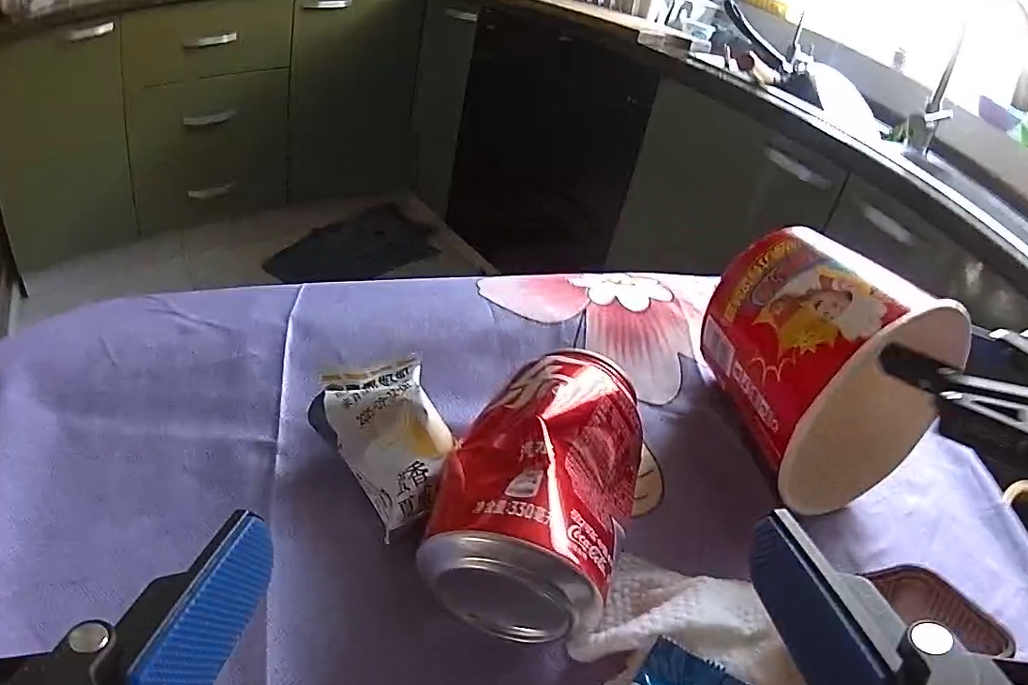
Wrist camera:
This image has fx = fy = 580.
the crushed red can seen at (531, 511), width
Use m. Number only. 0.073
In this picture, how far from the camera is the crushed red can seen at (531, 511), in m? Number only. 0.172
